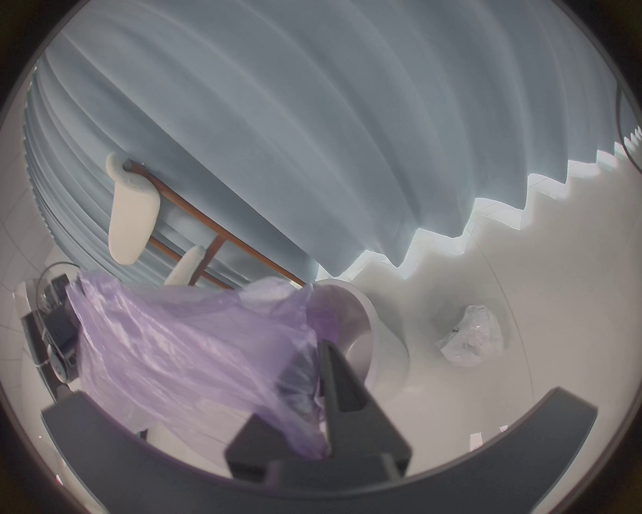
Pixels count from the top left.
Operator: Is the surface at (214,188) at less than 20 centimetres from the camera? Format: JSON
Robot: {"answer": false}
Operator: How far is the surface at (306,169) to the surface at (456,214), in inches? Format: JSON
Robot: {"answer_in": 14.1}
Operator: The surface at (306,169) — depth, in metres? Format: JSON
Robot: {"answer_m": 0.383}
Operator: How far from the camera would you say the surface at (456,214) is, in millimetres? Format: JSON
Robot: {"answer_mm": 314}
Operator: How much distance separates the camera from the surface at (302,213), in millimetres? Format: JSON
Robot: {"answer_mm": 439}
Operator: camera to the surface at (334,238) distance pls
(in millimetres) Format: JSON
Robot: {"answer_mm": 509}
